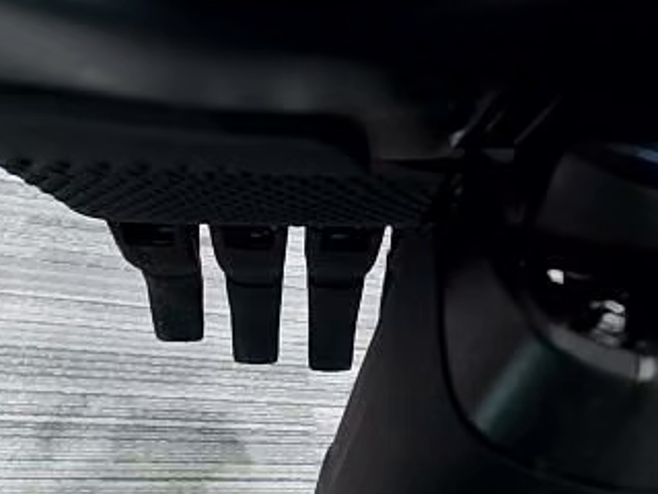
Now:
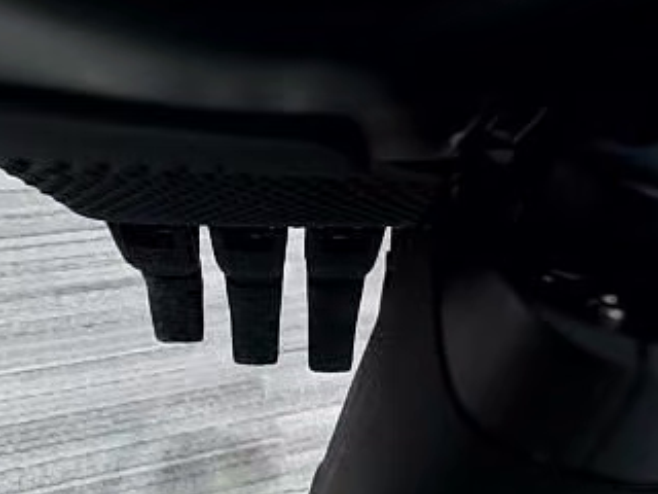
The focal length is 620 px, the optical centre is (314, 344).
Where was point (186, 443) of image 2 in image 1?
[219, 409]
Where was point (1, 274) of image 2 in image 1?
hidden
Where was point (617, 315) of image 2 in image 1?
on the gripper
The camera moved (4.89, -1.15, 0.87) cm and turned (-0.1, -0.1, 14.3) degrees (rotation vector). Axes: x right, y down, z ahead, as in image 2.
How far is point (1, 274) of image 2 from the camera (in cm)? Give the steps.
In image 1: hidden, so can't triangulate
Estimated depth: about 54.2 cm
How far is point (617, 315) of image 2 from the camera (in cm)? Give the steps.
In image 1: it moves with the camera, so can't triangulate
Estimated depth: about 4.8 cm
